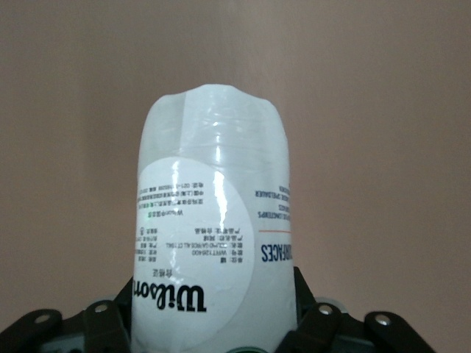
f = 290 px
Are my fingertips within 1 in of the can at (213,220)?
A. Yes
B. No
B.
